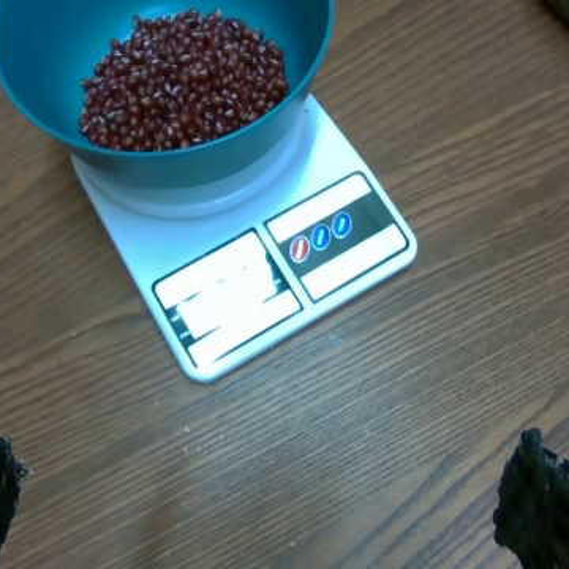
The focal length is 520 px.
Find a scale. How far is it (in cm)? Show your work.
Position in the image: (253, 250)
Edges: (133, 275), (351, 147)
Span in the image = √((351 − 133)² + (275 − 147)²) = 253 px
Real span ≈ 15.0 cm
Distance from the camera = focal length × real span / span in the image = 520 × 15.0 / 253 = 30.8 cm
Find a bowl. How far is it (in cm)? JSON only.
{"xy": [52, 37], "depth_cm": 28.1}
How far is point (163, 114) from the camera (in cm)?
28.4
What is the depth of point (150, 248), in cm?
29.4
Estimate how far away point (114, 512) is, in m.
0.269
